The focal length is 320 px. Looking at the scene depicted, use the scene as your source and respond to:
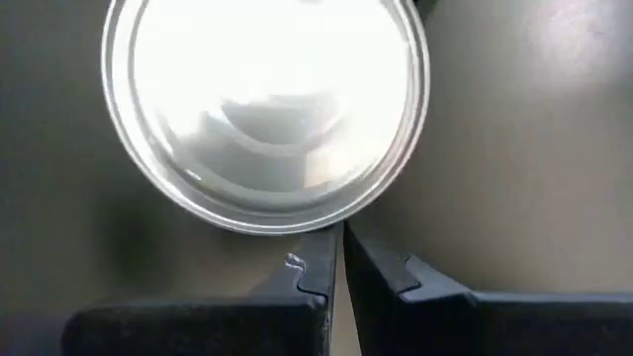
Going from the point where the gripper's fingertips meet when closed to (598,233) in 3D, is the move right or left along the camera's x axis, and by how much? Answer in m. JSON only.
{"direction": "right", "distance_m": 0.133}

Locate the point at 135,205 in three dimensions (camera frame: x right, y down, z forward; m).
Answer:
(-0.070, 0.010, 0.124)

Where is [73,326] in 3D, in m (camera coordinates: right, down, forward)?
(-0.026, 0.016, 0.034)

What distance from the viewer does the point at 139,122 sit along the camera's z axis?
0.296 ft

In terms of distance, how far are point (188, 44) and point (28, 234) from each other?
0.313 ft

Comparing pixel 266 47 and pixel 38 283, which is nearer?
pixel 266 47

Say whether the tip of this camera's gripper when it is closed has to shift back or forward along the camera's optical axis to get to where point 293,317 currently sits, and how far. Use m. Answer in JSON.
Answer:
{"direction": "back", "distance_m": 0.076}

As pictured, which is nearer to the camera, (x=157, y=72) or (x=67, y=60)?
(x=157, y=72)

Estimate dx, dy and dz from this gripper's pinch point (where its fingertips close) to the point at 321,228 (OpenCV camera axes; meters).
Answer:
(-0.009, -0.004, -0.018)

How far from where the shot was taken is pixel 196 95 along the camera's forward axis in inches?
3.67

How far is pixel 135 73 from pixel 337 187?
2.66 inches

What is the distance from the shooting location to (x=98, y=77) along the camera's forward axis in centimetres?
11.7

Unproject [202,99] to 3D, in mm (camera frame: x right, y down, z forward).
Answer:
(-33, -23, 94)

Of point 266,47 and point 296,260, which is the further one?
point 266,47

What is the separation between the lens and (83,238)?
0.399 feet

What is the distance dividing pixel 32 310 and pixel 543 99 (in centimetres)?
22.0

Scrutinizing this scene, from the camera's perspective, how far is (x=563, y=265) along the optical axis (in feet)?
0.533

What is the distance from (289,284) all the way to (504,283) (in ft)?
0.466

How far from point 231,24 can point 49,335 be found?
0.134 meters

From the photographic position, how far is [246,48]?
3.65 inches

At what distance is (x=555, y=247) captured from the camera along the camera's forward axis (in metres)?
0.161

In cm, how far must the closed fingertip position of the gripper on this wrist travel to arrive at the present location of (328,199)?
1.5

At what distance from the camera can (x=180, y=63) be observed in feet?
0.300

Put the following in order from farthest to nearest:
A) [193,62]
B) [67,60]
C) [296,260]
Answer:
[67,60] → [193,62] → [296,260]

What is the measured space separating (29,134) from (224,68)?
0.081 m

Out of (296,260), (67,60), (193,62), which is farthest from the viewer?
(67,60)

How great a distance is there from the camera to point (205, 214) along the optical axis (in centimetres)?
9.7
